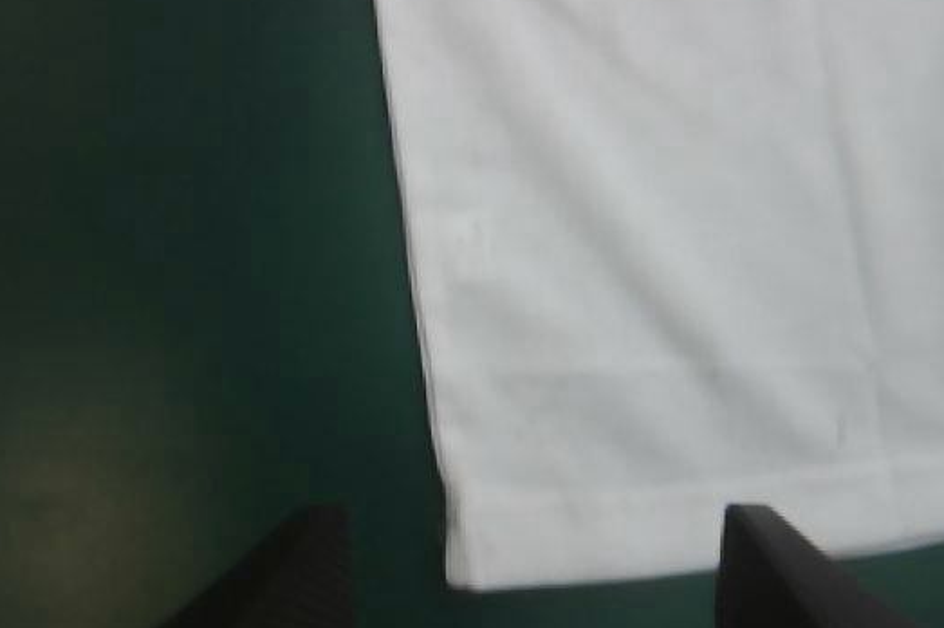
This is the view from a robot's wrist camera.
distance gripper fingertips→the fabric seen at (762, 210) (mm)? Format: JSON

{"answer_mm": 177}

